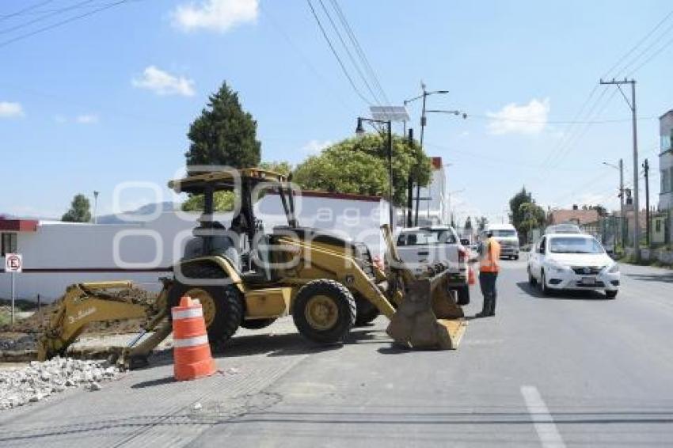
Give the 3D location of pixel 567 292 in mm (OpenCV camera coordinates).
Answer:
(6168, 1830, 19234)

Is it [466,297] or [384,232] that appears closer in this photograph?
[384,232]

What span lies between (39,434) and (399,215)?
41088 mm

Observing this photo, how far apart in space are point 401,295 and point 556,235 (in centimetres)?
974

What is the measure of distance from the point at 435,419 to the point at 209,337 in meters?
5.02

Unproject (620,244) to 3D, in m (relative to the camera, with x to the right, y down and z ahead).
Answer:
(25.56, 1.89, 64.81)

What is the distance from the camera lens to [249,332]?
13.1 m

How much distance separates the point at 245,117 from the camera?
208ft

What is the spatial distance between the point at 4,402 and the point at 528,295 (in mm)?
13215

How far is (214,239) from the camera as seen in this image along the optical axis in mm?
11008

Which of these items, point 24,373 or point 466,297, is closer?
point 24,373

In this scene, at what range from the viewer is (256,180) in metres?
11.2

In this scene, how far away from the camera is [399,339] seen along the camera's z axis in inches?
398

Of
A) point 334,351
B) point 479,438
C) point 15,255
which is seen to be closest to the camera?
point 479,438

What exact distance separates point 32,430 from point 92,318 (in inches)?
176

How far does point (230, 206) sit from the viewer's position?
1477cm

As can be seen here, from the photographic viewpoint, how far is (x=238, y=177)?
35.9ft

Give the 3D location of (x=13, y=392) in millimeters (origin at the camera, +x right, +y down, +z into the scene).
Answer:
(-4143, 2155, 9219)

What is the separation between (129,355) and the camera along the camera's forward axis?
10.5m

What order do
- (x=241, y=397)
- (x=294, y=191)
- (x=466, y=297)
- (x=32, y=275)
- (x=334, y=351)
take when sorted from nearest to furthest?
(x=241, y=397), (x=334, y=351), (x=294, y=191), (x=466, y=297), (x=32, y=275)

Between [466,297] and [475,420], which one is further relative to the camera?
[466,297]

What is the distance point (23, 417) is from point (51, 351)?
4.20m

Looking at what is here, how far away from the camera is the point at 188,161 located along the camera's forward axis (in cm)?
6206
